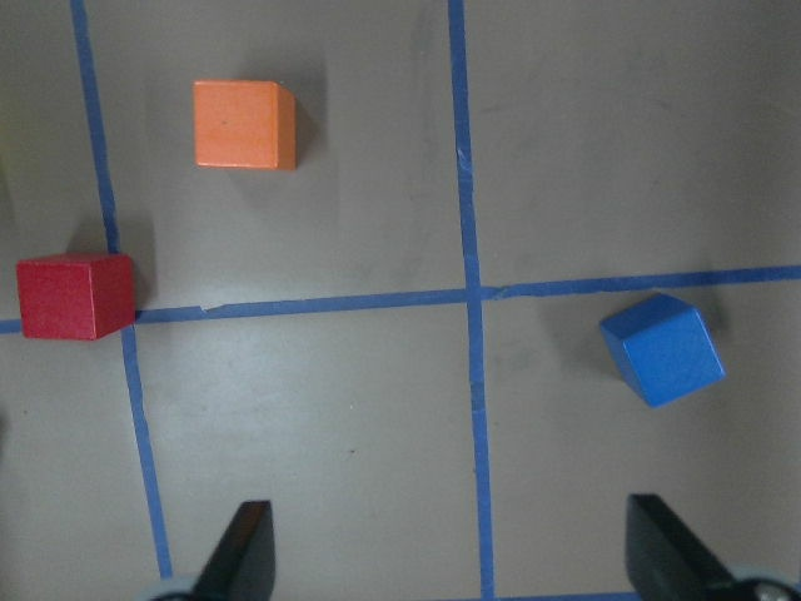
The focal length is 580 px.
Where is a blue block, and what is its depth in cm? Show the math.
Position in the image: (660, 344)
Edges: (642, 302), (682, 394)
Size in pixels = √((682 − 642)² + (394 − 302)²) = 100 px
Real size ≈ 6.5 cm
Depth = focal length × real size / size in pixels = 580 × 6.5 / 100 = 37.7 cm
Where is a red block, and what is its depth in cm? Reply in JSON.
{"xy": [76, 297], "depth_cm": 35.9}
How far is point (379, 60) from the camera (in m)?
0.373
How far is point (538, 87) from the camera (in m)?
0.373
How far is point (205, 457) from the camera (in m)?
0.429
